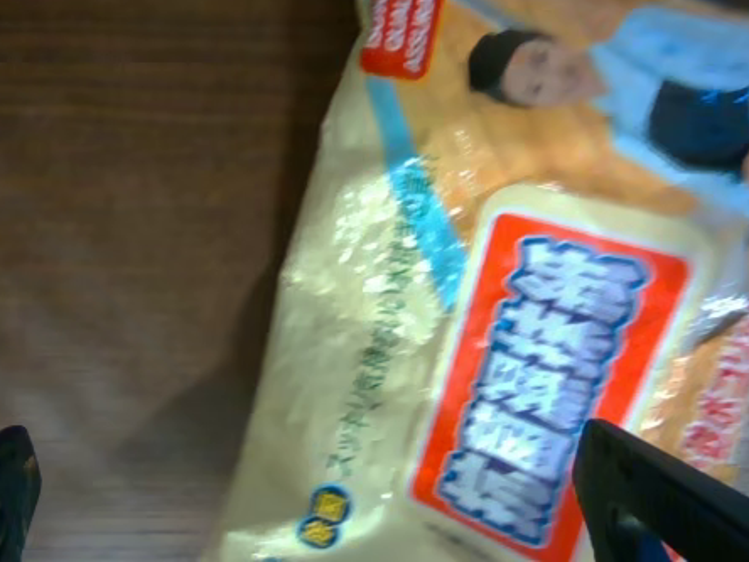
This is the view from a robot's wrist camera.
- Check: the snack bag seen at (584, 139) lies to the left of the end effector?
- No.
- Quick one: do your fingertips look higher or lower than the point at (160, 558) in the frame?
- The fingertips are higher in the frame.
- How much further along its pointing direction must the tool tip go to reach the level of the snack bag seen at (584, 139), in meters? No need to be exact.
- 0.05 m or so.
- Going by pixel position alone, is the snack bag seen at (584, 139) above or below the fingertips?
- The snack bag seen at (584, 139) appears above the fingertips in the picture.
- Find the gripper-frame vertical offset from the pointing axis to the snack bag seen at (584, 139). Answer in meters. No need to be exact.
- Move the gripper 0.04 m up.
